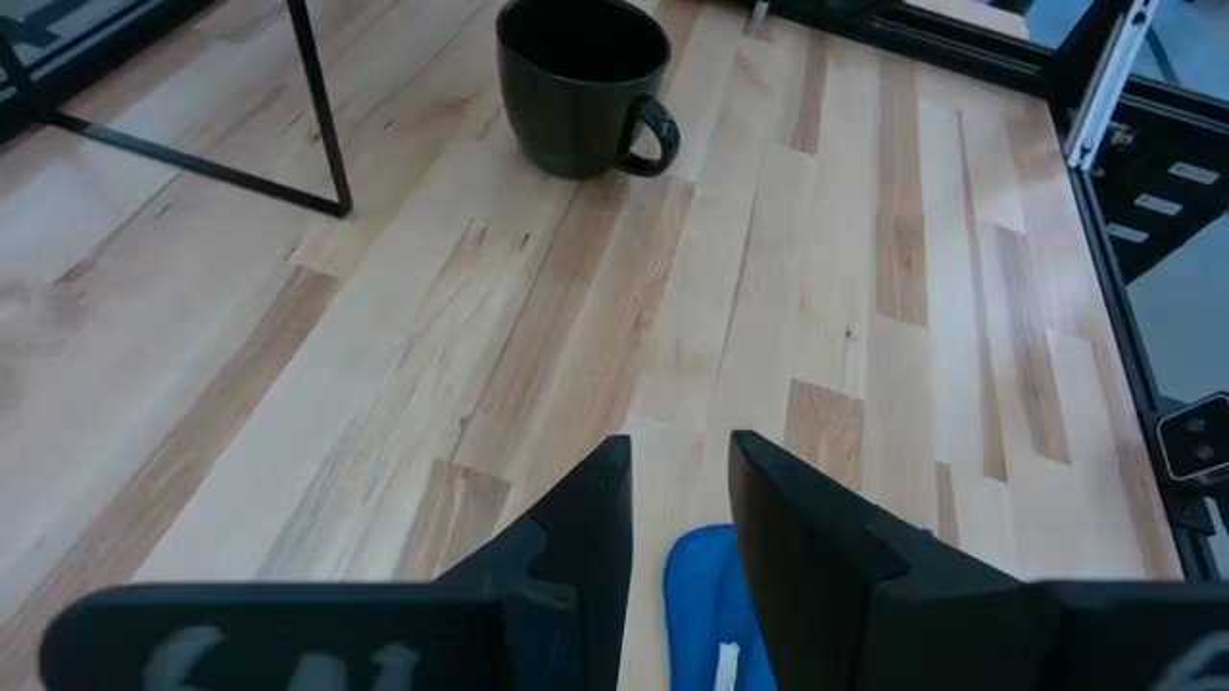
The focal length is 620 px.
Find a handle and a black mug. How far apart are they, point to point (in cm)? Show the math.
Handle: pixel (650, 114), depth: about 39.2 cm
Black mug: pixel (582, 47), depth: about 43.8 cm
Gap in the image plane: about 8.0 cm
Depth gap = 43.8 - 39.2 = 4.6 cm
Total distance = sqrt(gap in the image plane^2 + depth gap^2) = sqrt(8.0^2 + 4.6^2) = 9.2 cm
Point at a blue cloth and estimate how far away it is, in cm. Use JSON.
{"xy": [711, 615], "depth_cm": 28.0}
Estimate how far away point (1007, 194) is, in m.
0.526
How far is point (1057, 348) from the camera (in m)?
0.428
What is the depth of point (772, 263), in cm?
42.7
